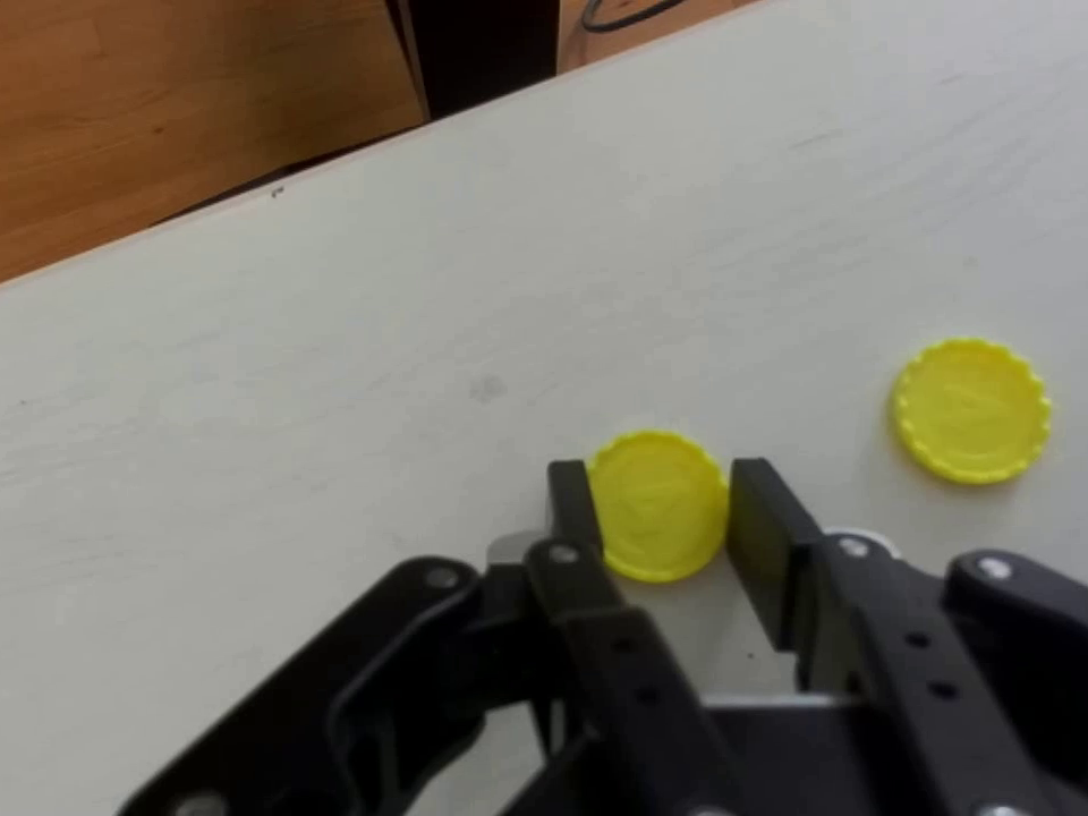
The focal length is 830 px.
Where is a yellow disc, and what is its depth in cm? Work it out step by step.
Position in the image: (659, 523)
Opposite edges: (647, 430), (678, 581)
Size in the image = √((678 - 647)² + (581 - 430)²) = 154 px
Real size ≈ 3.3 cm
Distance from the camera = focal length · real size / size in the image = 830 · 3.3 / 154 = 17.8 cm
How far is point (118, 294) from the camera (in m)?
0.195
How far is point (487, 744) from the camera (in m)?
0.171
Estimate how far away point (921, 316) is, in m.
0.188
